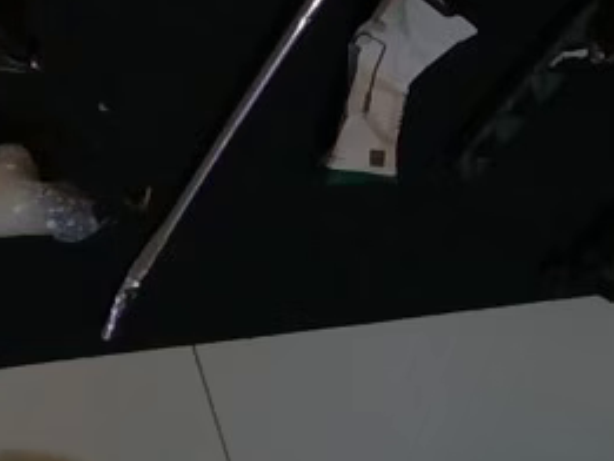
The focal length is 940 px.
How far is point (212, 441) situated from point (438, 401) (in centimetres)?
22.4

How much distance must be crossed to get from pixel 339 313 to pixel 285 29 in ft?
0.943

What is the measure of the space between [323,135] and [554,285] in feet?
0.828

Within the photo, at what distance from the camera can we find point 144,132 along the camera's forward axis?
0.691 meters

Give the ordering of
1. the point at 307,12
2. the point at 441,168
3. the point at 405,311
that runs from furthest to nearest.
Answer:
the point at 405,311, the point at 441,168, the point at 307,12

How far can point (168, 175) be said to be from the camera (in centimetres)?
71.7

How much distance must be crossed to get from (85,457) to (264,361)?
22.7 cm

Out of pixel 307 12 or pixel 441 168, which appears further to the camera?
pixel 441 168

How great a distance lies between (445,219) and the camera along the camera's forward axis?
2.493 feet

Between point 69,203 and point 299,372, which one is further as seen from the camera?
point 299,372

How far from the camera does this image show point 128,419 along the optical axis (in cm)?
91.2

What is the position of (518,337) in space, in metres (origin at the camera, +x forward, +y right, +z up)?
(0.864, 0.188, -0.094)

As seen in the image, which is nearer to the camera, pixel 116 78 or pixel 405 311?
pixel 116 78

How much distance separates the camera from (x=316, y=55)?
65.8cm

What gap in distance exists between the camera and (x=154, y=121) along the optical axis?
2.248 feet

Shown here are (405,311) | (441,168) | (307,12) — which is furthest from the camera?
(405,311)

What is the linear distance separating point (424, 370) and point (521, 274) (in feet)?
0.465

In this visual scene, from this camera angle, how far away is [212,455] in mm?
949

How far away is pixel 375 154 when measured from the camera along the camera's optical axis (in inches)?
26.09

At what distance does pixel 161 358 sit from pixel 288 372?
119 mm

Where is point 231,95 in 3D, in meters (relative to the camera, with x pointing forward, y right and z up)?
(0.675, -0.056, 0.100)

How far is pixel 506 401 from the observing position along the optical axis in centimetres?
91.8

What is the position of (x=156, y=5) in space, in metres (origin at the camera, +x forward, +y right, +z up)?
(0.627, -0.104, 0.155)
